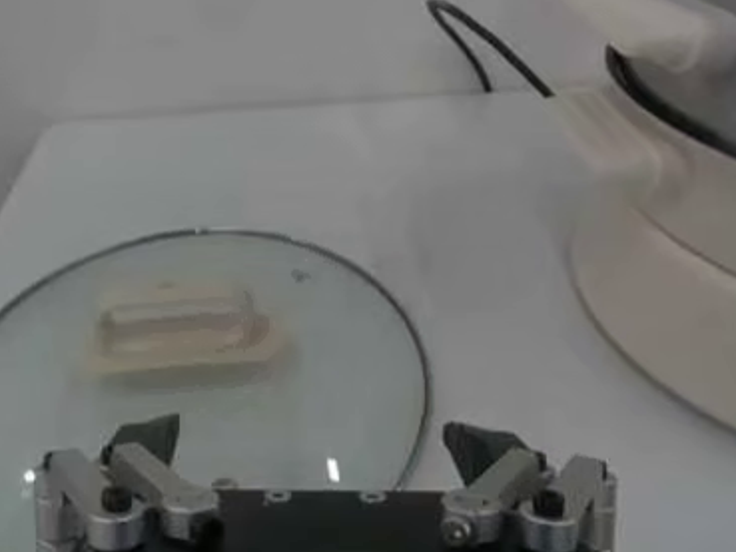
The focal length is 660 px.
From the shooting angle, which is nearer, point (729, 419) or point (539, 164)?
point (729, 419)

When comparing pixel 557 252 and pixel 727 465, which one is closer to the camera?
pixel 727 465

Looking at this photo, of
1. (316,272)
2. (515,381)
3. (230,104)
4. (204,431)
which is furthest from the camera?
(230,104)

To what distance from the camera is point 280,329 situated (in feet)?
1.210

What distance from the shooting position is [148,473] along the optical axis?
0.517 ft

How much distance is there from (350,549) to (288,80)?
0.575 meters

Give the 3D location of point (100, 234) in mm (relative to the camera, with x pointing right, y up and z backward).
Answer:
(-208, 32, -486)

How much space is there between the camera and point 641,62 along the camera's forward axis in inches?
13.56

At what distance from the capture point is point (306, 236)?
1.629 ft

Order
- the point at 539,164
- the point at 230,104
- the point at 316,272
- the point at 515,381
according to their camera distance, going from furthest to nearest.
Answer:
1. the point at 230,104
2. the point at 539,164
3. the point at 316,272
4. the point at 515,381

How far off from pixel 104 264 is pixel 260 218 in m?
0.126

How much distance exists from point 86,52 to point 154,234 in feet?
0.760

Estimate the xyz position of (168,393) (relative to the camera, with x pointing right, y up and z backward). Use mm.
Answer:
(-115, -67, -365)

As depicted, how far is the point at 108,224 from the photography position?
1.628 ft

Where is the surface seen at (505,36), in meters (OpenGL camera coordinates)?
(0.133, 0.237, -0.673)

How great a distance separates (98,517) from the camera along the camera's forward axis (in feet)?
0.451

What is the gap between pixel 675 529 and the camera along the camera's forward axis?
330 millimetres

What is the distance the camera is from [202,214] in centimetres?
51.1

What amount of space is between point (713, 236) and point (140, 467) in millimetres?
289

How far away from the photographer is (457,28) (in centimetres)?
65.3

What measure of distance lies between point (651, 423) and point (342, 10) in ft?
1.468

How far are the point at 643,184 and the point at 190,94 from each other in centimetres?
45.3

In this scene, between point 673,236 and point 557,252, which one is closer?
point 673,236
